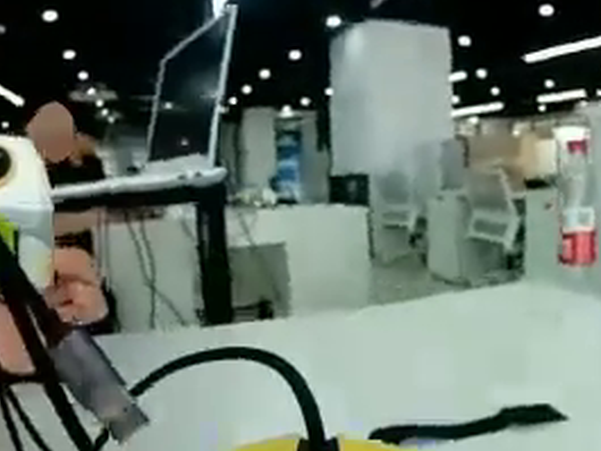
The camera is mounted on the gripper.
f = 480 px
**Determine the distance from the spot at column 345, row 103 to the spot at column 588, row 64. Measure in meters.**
2.866 meters

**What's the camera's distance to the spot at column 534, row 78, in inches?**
191.6 inches

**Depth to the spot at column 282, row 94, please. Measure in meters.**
5.525 meters

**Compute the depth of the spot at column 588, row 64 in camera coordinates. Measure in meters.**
4.509 meters

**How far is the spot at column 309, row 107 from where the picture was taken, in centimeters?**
548.5 centimeters

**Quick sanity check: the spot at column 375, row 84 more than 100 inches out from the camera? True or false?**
true

